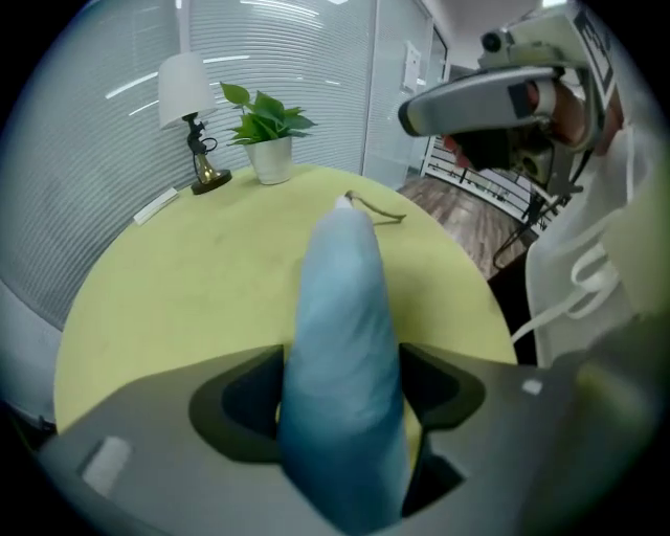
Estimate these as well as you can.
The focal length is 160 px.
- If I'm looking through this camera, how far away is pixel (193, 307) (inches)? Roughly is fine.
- 5 in.
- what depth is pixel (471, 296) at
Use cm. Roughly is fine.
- 15 cm.
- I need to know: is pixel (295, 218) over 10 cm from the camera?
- Yes.
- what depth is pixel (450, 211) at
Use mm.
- 1778 mm.
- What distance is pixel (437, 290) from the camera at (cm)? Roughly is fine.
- 15 cm.
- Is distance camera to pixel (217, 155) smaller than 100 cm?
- Yes.
